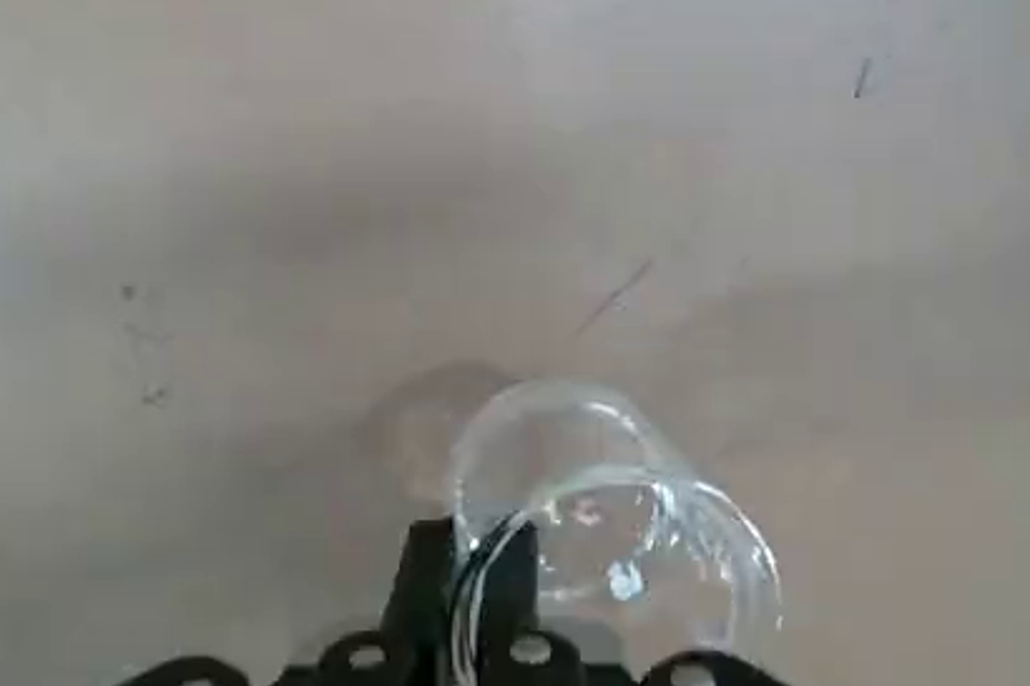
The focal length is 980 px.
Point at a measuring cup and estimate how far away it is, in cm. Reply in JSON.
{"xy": [694, 559], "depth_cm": 23.4}
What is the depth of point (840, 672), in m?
0.264
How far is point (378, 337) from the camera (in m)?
0.252
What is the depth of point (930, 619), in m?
0.261
